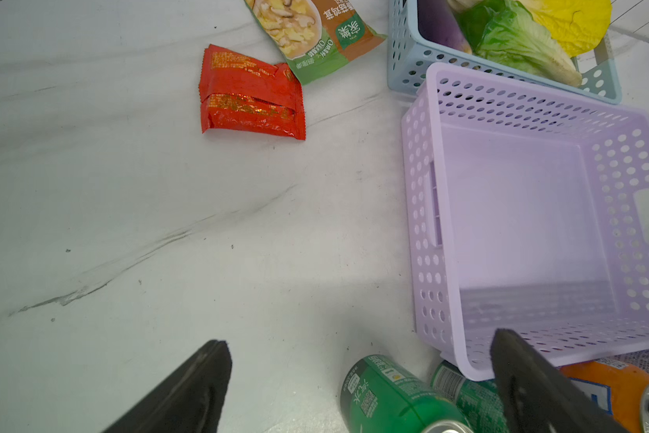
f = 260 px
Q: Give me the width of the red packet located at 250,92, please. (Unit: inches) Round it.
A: 4
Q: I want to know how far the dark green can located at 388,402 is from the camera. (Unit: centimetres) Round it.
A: 18
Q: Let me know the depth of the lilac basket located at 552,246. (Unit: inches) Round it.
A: 14
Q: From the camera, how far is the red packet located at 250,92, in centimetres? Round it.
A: 25
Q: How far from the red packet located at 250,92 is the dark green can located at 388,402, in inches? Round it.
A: 10
